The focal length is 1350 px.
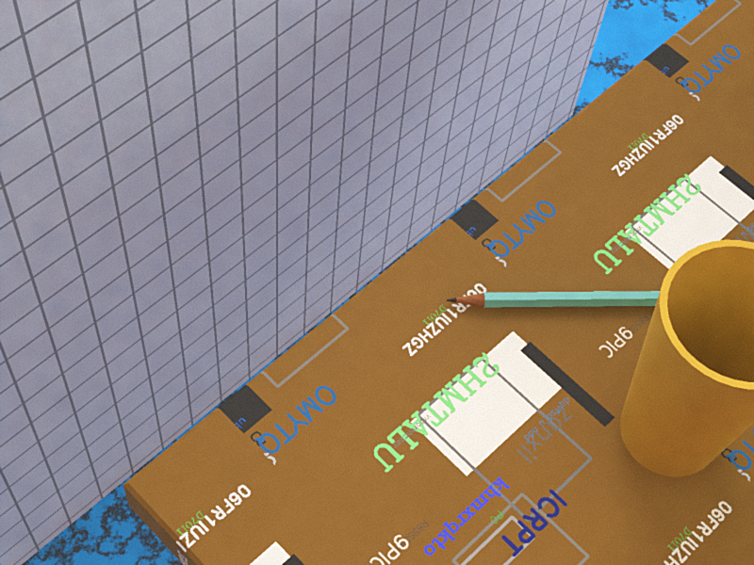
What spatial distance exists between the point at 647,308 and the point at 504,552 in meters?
0.144

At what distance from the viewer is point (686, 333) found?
58.7 centimetres

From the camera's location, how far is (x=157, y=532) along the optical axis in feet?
1.965

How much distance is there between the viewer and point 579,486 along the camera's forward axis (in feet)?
1.975

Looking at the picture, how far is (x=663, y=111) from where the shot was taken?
0.709m

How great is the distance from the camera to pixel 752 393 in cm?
50.7

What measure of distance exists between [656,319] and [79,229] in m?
0.597

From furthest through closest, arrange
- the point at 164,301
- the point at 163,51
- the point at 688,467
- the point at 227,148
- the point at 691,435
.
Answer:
1. the point at 164,301
2. the point at 227,148
3. the point at 163,51
4. the point at 688,467
5. the point at 691,435

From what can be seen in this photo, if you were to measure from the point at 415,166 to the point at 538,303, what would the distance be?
807 millimetres

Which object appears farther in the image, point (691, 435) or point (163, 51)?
point (163, 51)

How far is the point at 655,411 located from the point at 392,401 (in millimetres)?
122

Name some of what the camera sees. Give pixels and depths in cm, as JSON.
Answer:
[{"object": "pencil", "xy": [560, 298], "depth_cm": 64.0}]

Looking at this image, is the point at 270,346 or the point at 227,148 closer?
the point at 227,148

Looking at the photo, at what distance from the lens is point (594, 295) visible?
2.108ft

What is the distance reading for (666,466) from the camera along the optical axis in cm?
59.6

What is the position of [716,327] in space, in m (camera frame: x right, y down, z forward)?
(0.146, 0.019, 0.580)

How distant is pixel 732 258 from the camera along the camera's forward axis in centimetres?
54.1

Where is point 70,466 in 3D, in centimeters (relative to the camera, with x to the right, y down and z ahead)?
(-29.7, 17.8, 130.5)
